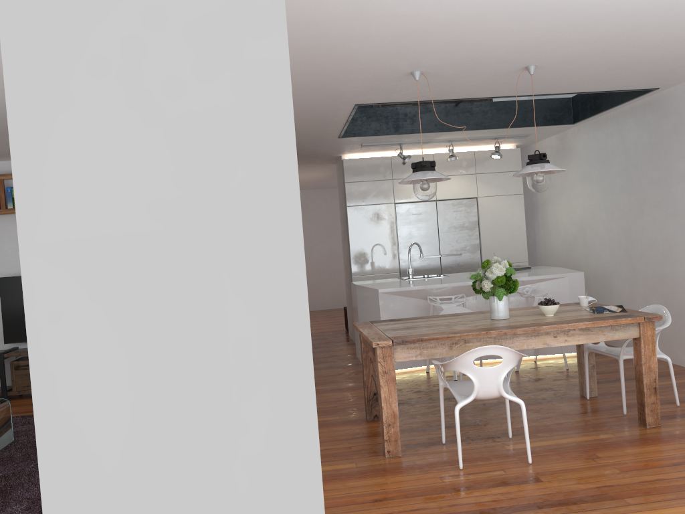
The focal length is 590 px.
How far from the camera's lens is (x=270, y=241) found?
1.72m

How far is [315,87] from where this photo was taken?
14.3ft

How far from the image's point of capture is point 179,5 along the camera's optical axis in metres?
1.69

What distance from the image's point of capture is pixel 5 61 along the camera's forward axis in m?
1.64

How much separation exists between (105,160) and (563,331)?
309 centimetres

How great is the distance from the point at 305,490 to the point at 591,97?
230 inches

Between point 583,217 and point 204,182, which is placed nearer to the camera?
point 204,182

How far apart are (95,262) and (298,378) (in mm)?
666

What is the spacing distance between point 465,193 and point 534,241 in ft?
4.31

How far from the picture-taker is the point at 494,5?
304cm

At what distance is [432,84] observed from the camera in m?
4.53

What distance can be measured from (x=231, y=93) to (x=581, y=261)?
6.26m

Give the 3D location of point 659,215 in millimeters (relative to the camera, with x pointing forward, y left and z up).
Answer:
(5561, -2969, 386)

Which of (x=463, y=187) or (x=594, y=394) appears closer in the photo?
(x=594, y=394)

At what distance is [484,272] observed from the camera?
4.11 meters

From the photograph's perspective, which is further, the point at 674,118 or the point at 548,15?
the point at 674,118

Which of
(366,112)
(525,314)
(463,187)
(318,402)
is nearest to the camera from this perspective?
(525,314)

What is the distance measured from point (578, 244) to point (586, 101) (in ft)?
5.55

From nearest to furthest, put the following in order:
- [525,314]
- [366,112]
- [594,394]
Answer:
1. [525,314]
2. [594,394]
3. [366,112]

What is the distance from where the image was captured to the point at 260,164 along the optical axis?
5.63ft

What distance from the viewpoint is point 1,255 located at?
6.38 metres

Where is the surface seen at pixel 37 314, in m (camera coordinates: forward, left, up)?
(1.66, 0.85, -0.16)

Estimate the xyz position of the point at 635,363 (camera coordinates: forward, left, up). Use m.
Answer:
(3.93, -1.95, -0.70)
